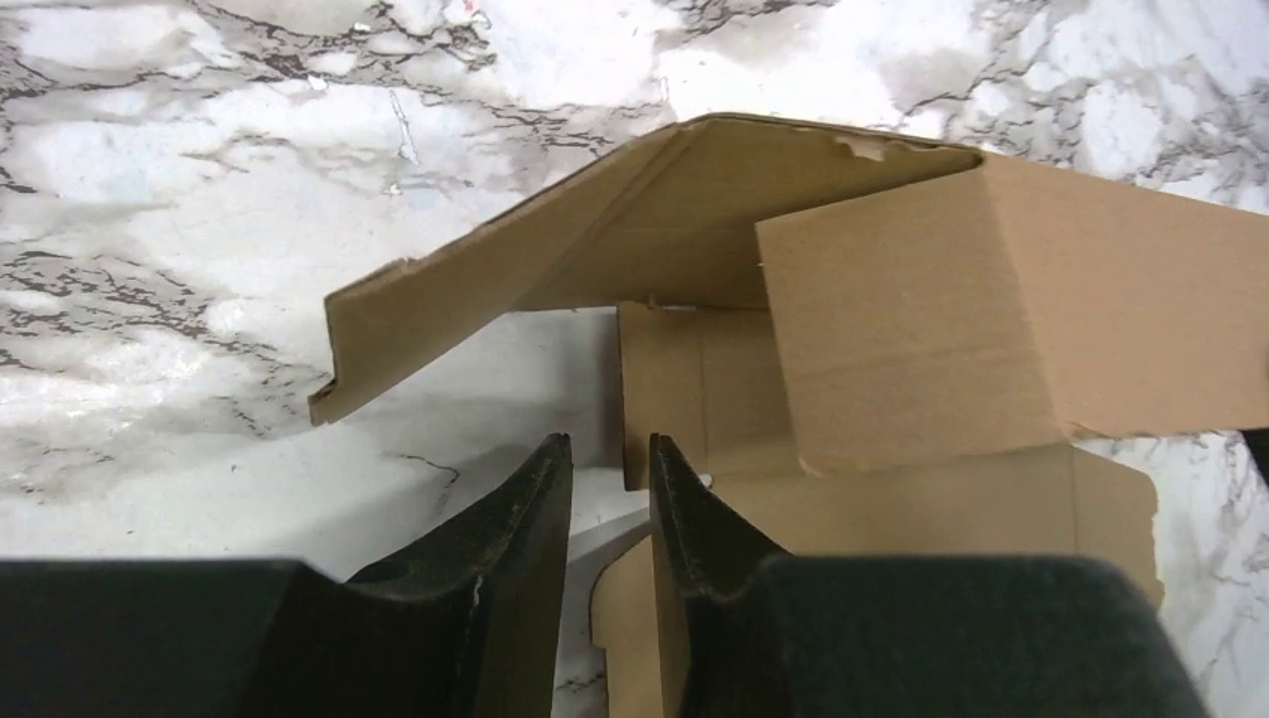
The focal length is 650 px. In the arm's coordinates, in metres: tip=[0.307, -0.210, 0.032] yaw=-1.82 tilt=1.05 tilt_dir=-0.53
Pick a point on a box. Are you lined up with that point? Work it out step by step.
Box: pixel (918, 307)
Where the gripper would land if lowered vertically: (578, 447)
Gap right in the image ≈ 0.023 m
Gap up in the image ≈ 0.023 m
Image right, in the arm's axes = (cos(yaw), sin(yaw)) = (cos(-1.82), sin(-1.82)) = (-0.247, -0.969)
Image up, in the arm's axes = (-sin(yaw), cos(yaw)) = (0.969, -0.247)
Move = gap right · image right + gap up · image up = 0.023 · (-0.247, -0.969) + 0.023 · (0.969, -0.247) = (0.017, -0.028) m
New position = tip + move = (0.307, -0.210) + (0.017, -0.028) = (0.324, -0.238) m
Distance to move = √(0.017² + (-0.028)²) = 0.033 m
Lined up (within 0.02 m)? 0.033 ≥ 0.02, so no
